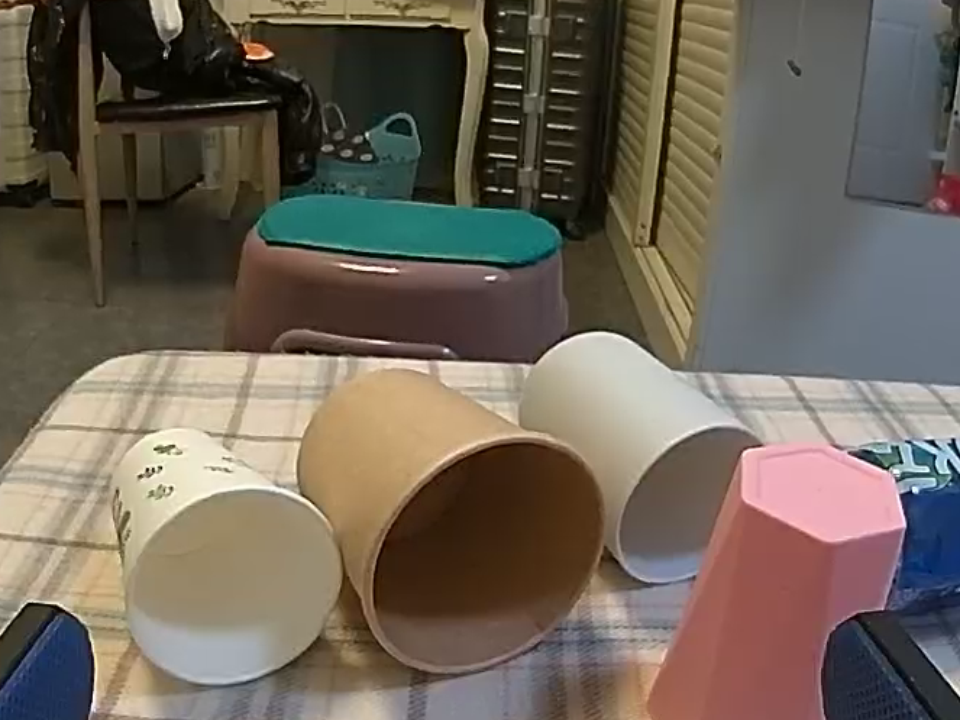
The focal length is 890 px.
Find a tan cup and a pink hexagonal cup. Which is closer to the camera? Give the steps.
Tan cup: pixel (468, 523), depth: about 33.6 cm
Pink hexagonal cup: pixel (814, 523), depth: about 21.4 cm
Compare the depths: 21.4 < 33.6
Closer: pink hexagonal cup
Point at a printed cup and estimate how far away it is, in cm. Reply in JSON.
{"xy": [235, 575], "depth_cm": 26.9}
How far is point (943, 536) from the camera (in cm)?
28.4
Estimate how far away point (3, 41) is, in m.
2.35
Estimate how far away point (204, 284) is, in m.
2.04
